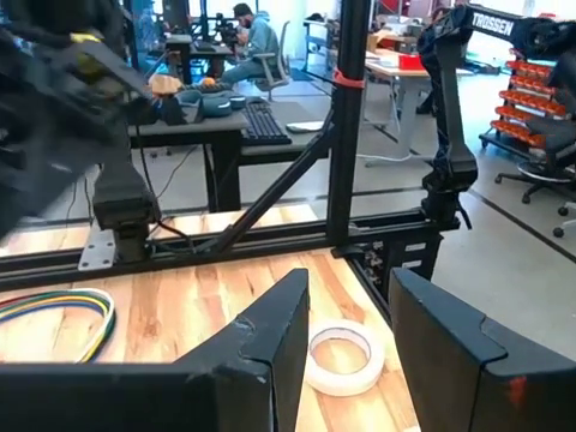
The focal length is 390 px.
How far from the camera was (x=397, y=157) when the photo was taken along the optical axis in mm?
3542

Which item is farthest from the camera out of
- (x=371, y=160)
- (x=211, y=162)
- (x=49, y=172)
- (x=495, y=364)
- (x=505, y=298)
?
(x=371, y=160)

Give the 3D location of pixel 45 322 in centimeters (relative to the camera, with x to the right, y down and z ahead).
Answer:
(-34.0, 15.0, 57.0)

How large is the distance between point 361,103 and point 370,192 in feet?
7.688

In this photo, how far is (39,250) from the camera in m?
0.718

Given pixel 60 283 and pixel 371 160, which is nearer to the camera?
pixel 60 283

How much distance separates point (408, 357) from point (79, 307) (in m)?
0.615

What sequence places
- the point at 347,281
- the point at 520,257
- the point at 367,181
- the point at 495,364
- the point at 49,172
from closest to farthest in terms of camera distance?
the point at 495,364 → the point at 49,172 → the point at 347,281 → the point at 520,257 → the point at 367,181

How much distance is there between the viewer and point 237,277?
66.2 cm

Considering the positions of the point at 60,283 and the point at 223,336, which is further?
the point at 60,283

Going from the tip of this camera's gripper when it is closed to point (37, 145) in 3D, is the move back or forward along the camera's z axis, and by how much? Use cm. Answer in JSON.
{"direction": "forward", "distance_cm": 16.3}

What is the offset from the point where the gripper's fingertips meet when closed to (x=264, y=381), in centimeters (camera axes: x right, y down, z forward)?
(-2.2, 0.4, -5.2)

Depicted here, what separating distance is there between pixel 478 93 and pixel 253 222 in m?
4.556

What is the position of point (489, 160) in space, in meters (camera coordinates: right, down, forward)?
(1.901, -0.528, 3.530)

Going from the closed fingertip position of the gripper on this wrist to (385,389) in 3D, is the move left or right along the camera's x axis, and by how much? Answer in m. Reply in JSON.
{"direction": "right", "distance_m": 0.101}

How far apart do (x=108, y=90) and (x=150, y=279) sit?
1.424 feet

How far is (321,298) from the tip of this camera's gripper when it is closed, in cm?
51.9

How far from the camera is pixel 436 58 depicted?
0.652m

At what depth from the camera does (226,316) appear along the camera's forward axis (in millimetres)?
580

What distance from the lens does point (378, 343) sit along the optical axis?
1.662ft

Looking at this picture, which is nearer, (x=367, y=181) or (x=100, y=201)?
(x=100, y=201)

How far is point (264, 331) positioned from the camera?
0.224ft

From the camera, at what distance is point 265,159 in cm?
121.0

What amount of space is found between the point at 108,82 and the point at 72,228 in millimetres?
595

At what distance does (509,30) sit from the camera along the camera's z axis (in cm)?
54.8

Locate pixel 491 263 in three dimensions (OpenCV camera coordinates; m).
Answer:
(1.147, 0.268, 2.099)

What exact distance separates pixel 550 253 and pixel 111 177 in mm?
2427
